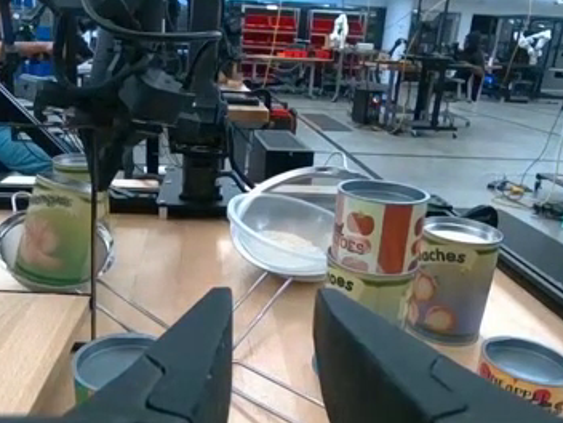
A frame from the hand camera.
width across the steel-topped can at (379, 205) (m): 0.058
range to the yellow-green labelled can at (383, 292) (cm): 36.6
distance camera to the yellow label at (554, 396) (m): 0.364
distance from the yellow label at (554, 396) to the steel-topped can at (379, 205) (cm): 18.7
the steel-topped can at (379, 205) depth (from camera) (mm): 347
